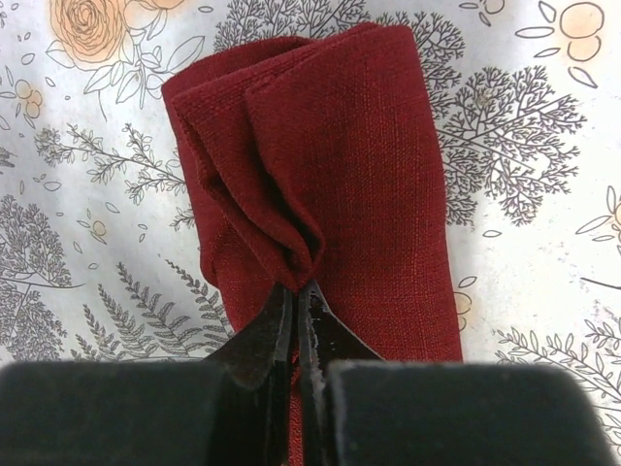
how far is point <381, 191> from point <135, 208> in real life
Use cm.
11.5cm.
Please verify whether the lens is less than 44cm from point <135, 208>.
Yes.
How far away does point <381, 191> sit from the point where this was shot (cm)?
13.4cm.
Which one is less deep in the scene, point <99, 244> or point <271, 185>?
Point <271, 185>.
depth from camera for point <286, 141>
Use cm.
12.3cm.
